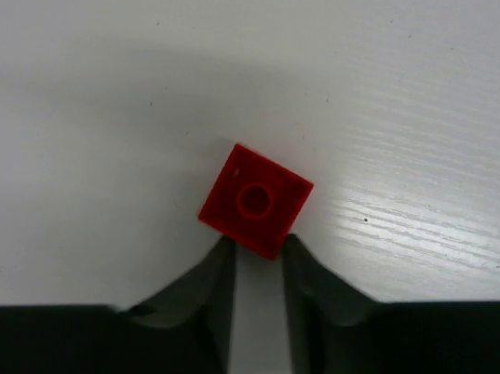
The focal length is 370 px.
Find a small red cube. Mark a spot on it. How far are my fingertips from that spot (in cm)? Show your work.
Where the fingertips would meet: at (258, 240), depth ≈ 14.9 cm
Small red cube: at (255, 200), depth ≈ 13.5 cm
Ahead = object depth - fingertip depth = 13.5 - 14.9 = -1.4 cm
Right of the fingertips ≈ -0.1 cm
Down from the fingertips ≈ -1.7 cm
Straight-line distance = sqrt(ahead^2 + right^2 + down^2) = sqrt((-1.4)^2 + (-0.1)^2 + (-1.7)^2) = 2.2 cm
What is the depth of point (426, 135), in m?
0.147
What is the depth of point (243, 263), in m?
0.155
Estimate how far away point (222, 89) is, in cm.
15.4
